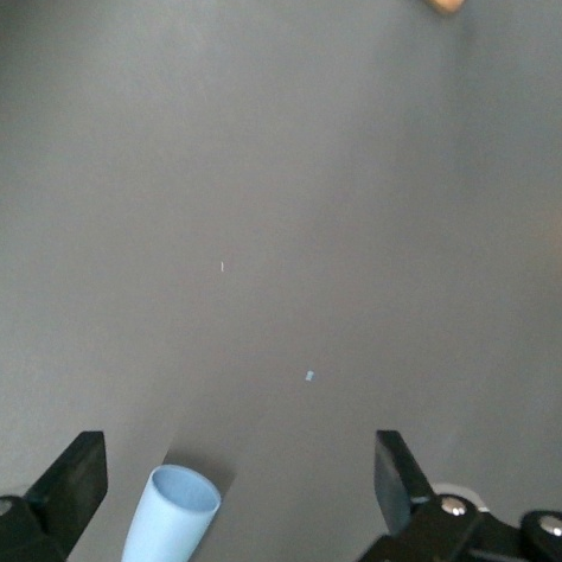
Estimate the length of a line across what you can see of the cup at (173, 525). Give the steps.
Actual span ≈ 7.4 cm
Opposite edges: (135, 510), (202, 537)
Span in pixels = √((202 − 135)² + (537 − 510)²) = 72 px
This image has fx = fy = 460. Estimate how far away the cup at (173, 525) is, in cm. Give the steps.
Depth = focal length × actual span ÷ span in pixels = 460 × 7.4 ÷ 72 = 47.3 cm
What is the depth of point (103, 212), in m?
0.49
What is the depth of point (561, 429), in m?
0.58
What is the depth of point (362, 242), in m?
0.53
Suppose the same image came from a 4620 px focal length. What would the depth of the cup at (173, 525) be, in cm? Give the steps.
Depth = focal length × actual span ÷ span in pixels = 4620 × 7.4 ÷ 72 = 474.8 cm
